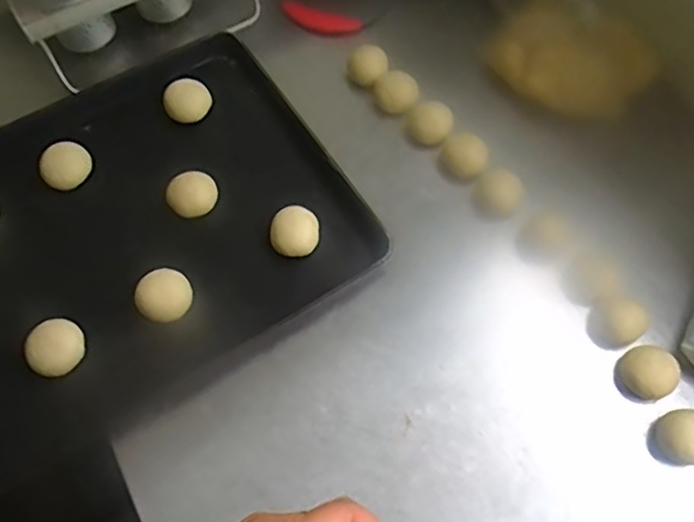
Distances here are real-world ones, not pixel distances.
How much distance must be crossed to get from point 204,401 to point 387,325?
210mm

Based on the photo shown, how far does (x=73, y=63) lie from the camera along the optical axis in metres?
0.85

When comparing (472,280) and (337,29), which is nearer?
(472,280)

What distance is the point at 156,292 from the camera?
68.9 centimetres

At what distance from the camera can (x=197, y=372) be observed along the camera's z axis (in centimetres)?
66.5

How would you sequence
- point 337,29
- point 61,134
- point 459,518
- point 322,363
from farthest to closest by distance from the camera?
point 337,29, point 61,134, point 322,363, point 459,518

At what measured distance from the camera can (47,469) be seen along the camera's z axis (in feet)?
2.00

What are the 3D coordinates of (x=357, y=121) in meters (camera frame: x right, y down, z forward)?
(0.014, -0.182, 0.830)

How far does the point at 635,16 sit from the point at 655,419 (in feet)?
1.64

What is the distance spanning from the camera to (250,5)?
88.2cm

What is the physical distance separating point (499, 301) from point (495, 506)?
21.8 centimetres

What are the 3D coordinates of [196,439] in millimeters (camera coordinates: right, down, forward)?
(-151, 178, 631)

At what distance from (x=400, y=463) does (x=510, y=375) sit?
15.1cm

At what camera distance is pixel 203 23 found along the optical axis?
0.89 metres

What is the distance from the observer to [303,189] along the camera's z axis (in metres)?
0.75

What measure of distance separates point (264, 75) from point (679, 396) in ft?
2.08

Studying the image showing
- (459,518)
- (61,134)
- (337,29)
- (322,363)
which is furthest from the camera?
(337,29)

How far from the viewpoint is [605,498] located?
61.4 centimetres

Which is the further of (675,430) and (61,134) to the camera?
(61,134)

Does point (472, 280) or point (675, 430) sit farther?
point (472, 280)

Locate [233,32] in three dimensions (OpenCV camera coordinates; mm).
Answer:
(-160, -321, 898)

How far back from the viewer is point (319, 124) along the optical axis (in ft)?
2.71

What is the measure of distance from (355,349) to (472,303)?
14.3 cm
